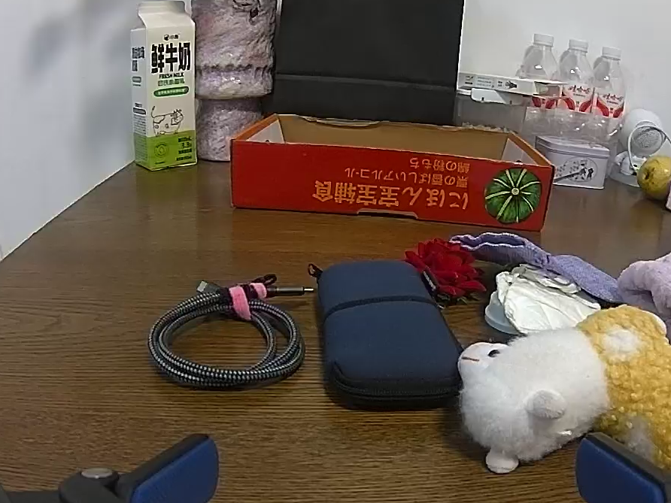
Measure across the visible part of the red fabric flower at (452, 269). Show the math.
Physical size ≈ 5.2 cm
Edges: (423, 243), (476, 291)
Size in pixels = √((476 - 423)² + (291 - 243)²) = 72 px
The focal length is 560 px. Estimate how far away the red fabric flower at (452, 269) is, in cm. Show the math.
Distance = focal length × physical size / size in pixels = 560 × 5.2 / 72 = 40.4 cm
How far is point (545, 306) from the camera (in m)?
0.347
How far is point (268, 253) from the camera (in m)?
0.457
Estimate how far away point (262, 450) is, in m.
0.243
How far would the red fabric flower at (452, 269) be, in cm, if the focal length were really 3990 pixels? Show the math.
Distance = focal length × physical size / size in pixels = 3990 × 5.2 / 72 = 288.2 cm
